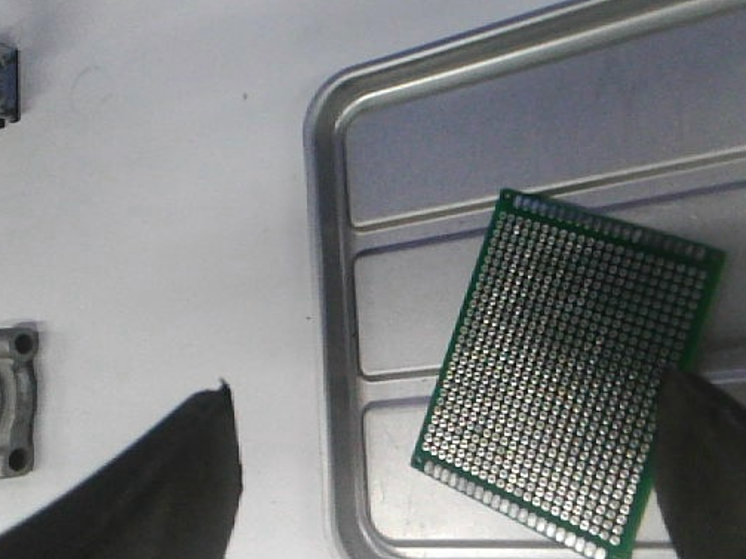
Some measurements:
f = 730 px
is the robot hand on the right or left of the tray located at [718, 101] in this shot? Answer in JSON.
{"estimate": "left"}
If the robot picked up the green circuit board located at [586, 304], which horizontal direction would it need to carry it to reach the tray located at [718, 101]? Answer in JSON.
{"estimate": "right"}
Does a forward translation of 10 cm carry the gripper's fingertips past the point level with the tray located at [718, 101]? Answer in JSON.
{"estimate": true}
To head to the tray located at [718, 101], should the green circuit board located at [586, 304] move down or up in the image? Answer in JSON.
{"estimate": "up"}
